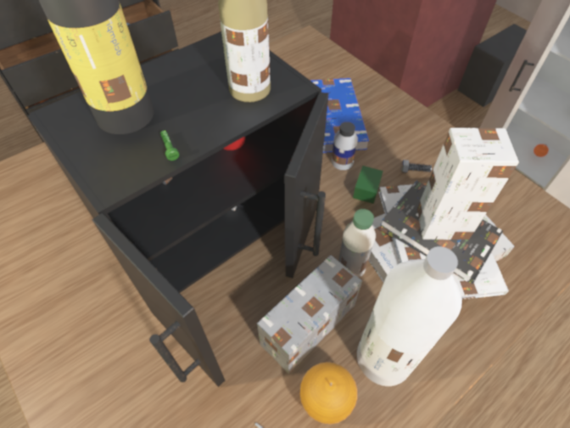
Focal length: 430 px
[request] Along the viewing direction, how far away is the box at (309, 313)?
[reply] Looks like 0.622 meters.
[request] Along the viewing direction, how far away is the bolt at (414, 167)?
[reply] Looks like 0.886 meters.
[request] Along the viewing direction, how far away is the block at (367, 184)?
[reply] Looks like 0.838 meters.
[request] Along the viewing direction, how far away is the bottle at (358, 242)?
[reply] Looks like 0.668 meters.
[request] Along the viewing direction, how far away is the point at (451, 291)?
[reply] Looks like 0.451 meters.
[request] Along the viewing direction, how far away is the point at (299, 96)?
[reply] Looks like 0.623 meters.
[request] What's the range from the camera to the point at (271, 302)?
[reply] Around 0.734 meters.
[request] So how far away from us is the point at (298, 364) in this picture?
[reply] That's 0.674 meters.
